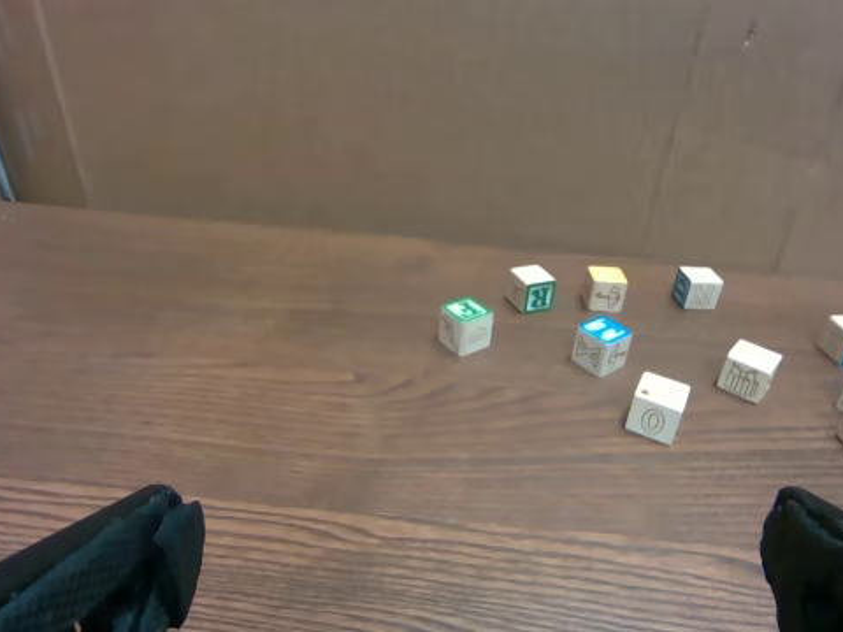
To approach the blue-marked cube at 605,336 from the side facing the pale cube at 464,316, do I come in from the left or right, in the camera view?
left
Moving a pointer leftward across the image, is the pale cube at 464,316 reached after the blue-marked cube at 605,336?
yes
